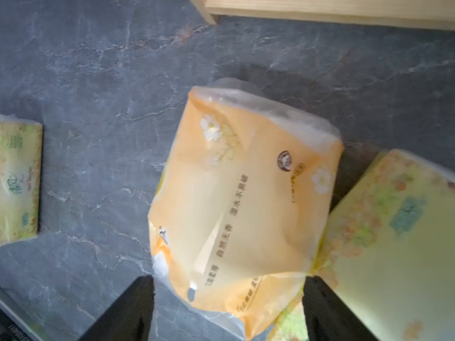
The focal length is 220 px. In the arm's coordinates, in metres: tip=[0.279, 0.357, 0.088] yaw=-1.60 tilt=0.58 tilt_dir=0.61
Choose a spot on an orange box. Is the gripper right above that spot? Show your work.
Orange box: pixel (243, 195)
Going straight down, the gripper lands at: (251, 268)
Offset right in the picture ≈ -0.005 m
Offset up in the picture ≈ 0.036 m
Picture right, in the arm's axes = (cos(yaw), sin(yaw)) = (cos(-1.60), sin(-1.60)) = (-0.029, -1.000)
Picture up, in the arm's axes = (-sin(yaw), cos(yaw)) = (1.000, -0.029)
Move = offset right × picture right + offset up × picture up = -0.005 × (-0.029, -1.000) + 0.036 × (1.000, -0.029) = (0.036, 0.004) m
New position = tip + move = (0.279, 0.357) + (0.036, 0.004) = (0.315, 0.361) m
Distance to move = √(0.036² + 0.004²) = 0.036 m
Lined up (within 0.02 m)? 0.036 ≥ 0.02, so no
